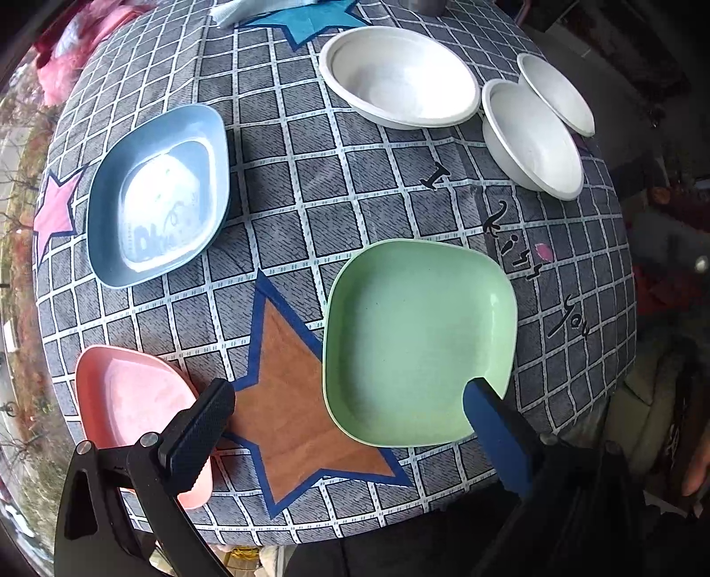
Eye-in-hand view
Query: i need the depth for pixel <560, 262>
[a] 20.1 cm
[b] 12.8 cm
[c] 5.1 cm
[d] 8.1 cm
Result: [a] 20.1 cm
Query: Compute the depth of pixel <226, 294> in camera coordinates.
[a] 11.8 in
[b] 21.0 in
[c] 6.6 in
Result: [c] 6.6 in
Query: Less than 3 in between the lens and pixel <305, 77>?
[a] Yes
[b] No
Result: [b] No
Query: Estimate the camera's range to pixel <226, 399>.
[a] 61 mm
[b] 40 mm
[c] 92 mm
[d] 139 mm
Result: [c] 92 mm
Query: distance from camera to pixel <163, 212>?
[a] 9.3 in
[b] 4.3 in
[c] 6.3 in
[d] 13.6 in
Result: [c] 6.3 in
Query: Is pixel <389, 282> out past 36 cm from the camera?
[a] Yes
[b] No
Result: [b] No
